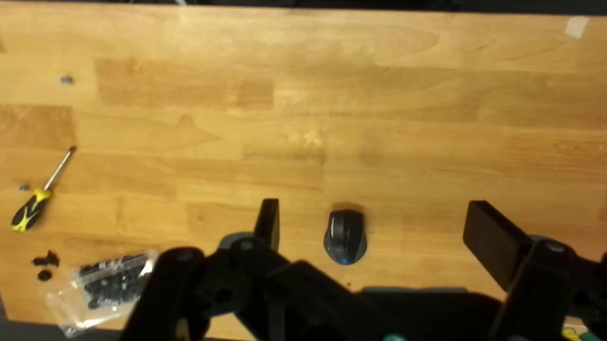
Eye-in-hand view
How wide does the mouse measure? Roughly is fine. 7 centimetres
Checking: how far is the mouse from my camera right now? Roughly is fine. 54 centimetres
